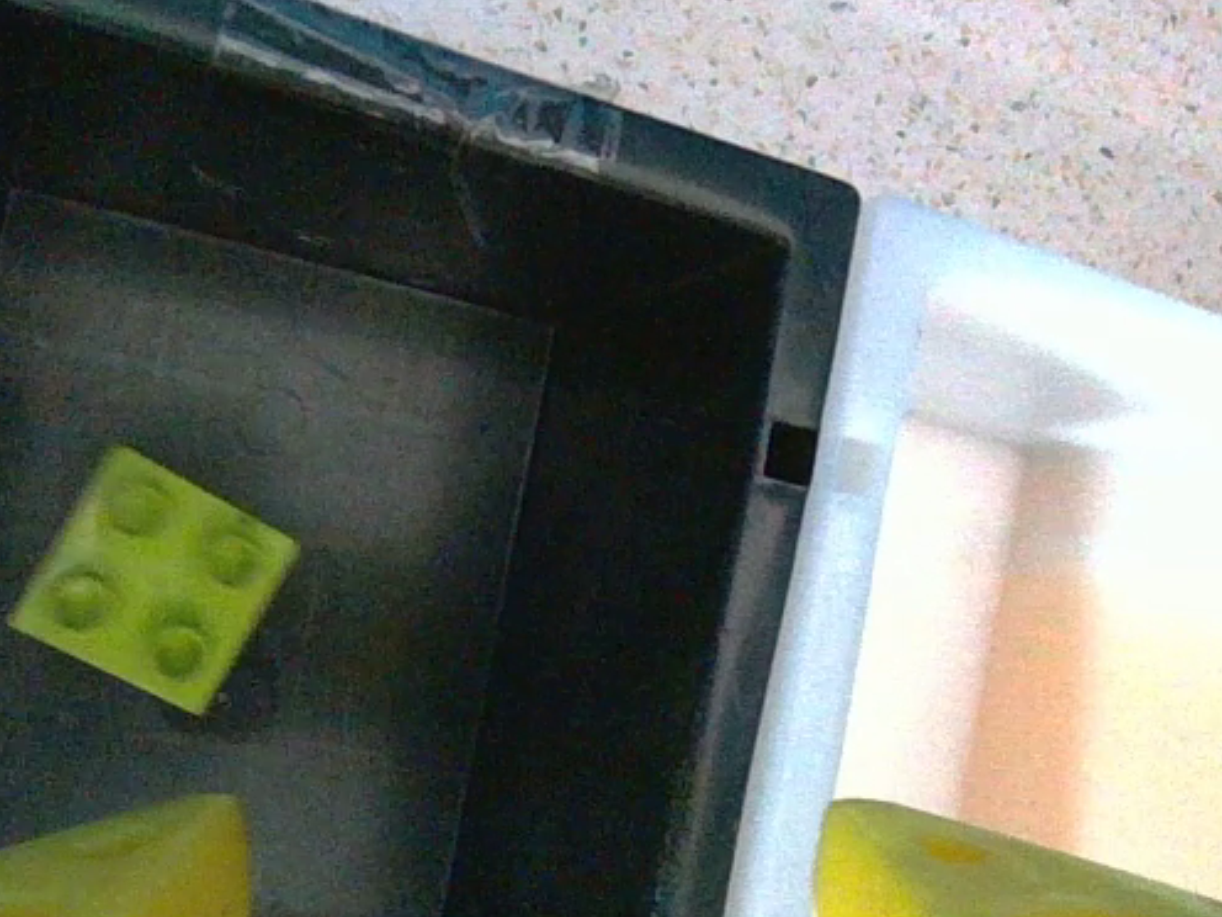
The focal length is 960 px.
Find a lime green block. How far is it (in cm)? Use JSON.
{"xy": [158, 575], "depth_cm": 14.7}
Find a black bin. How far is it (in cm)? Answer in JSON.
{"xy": [77, 193], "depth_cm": 15.4}
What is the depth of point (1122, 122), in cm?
23.5
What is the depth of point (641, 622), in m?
0.136
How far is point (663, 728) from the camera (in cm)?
12.5
